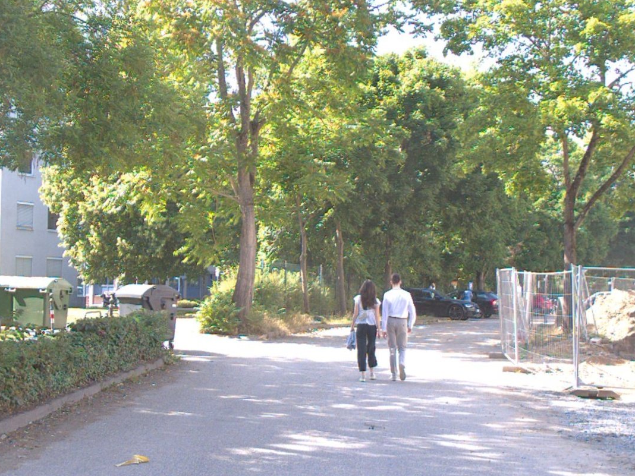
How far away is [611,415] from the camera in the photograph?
13318 mm

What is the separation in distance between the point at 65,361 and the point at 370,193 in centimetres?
2614

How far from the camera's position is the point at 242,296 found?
1067 inches

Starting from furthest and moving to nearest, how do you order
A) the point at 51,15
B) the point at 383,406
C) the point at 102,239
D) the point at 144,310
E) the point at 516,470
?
1. the point at 102,239
2. the point at 144,310
3. the point at 383,406
4. the point at 51,15
5. the point at 516,470

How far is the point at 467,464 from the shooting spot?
29.3 ft

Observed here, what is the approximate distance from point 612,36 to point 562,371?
9744 millimetres

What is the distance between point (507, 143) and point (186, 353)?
11418 millimetres

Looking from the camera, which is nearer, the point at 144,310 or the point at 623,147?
the point at 144,310

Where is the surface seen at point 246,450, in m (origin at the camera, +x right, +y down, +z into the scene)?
(-0.66, 1.88, 8.88)

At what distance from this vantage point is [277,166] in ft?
101

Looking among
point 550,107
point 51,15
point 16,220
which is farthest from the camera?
point 16,220

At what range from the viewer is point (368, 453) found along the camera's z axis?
9141 mm

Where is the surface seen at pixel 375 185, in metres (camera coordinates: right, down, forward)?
(1.88, -1.64, 31.84)

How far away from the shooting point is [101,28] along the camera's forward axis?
12.9 metres

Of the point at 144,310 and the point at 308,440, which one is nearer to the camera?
the point at 308,440

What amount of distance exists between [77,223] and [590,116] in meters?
26.2

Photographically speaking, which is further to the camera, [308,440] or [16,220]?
[16,220]

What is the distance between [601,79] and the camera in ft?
92.0

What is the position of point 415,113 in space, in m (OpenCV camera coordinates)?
(3.69, -4.51, 36.91)

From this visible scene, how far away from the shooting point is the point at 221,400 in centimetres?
1263

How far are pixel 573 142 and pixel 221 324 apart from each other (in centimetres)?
1106

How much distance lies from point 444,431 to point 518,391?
4834 mm

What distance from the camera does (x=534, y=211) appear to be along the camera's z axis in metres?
63.9
